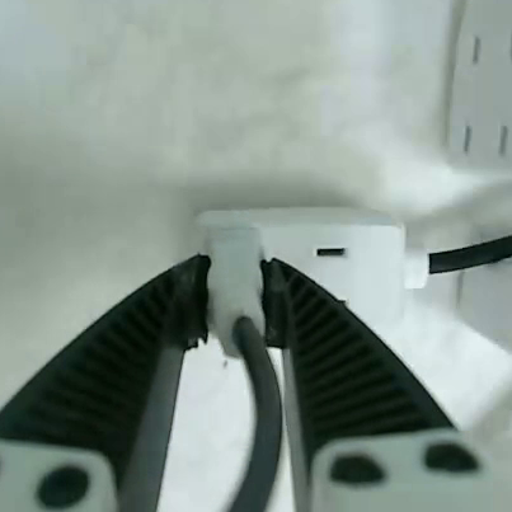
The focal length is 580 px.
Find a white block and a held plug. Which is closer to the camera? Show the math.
White block: at (332, 259), depth ≈ 15.7 cm
Held plug: at (230, 247), depth ≈ 13.3 cm
Depths: 13.3 < 15.7
Closer: held plug
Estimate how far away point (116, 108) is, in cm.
14.6
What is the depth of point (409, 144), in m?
0.160
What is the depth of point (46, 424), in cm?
8.5
